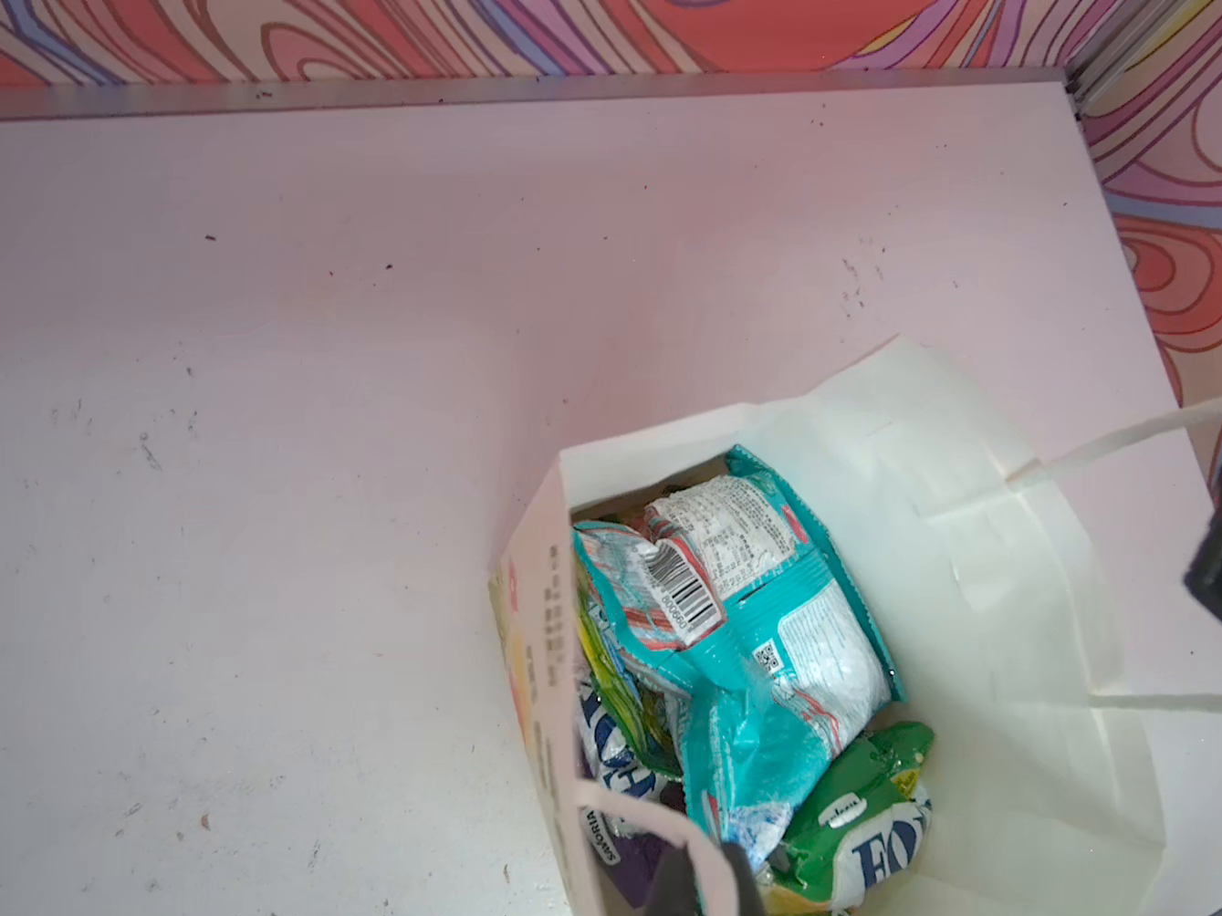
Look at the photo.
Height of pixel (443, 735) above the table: 0.0 cm.
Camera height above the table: 41.1 cm.
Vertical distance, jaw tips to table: 31.1 cm.
